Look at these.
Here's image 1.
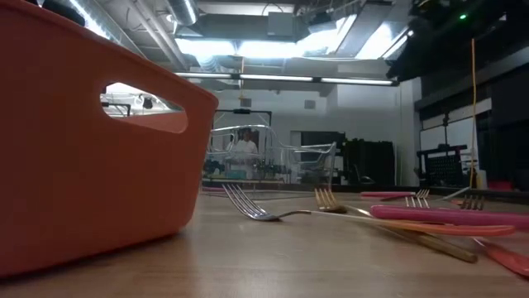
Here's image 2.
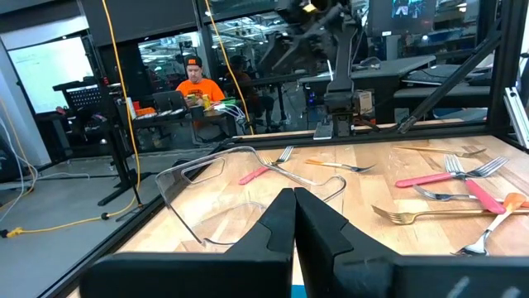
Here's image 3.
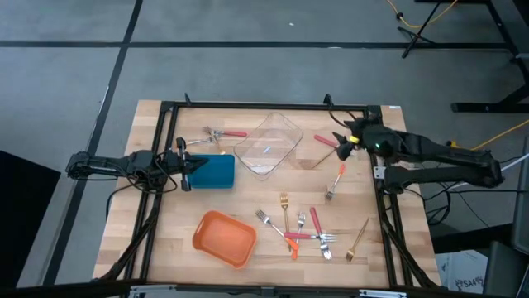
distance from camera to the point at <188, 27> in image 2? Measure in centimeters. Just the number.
341.1
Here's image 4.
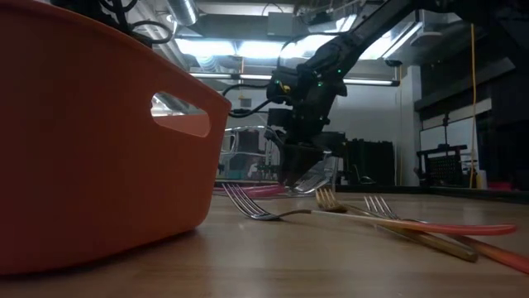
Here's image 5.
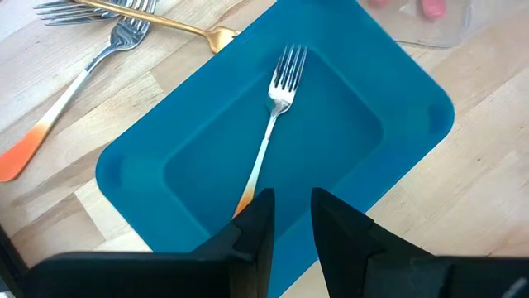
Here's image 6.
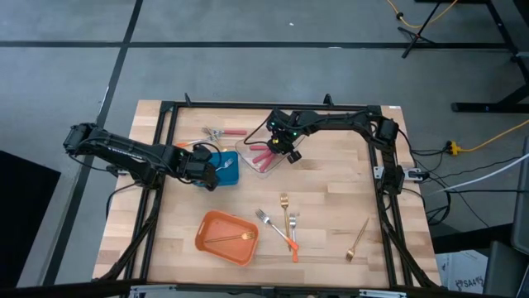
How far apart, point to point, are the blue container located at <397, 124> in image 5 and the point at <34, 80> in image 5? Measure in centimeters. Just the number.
29.6
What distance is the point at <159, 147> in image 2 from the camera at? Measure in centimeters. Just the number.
379.7
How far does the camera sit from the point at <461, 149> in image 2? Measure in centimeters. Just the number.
59.1
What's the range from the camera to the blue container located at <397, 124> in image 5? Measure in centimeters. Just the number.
20.6
